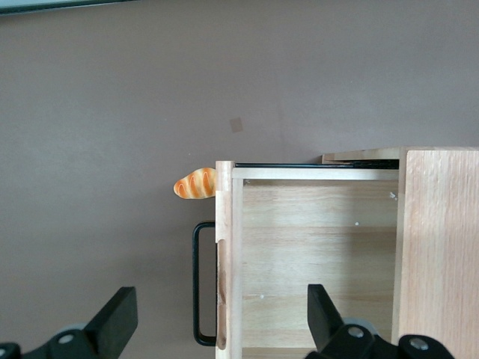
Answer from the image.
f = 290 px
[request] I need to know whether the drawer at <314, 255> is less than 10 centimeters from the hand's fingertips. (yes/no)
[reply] no
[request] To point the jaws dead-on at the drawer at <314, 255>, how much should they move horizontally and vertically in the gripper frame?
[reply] 11.5 centimeters to the right, 8.6 centimeters down
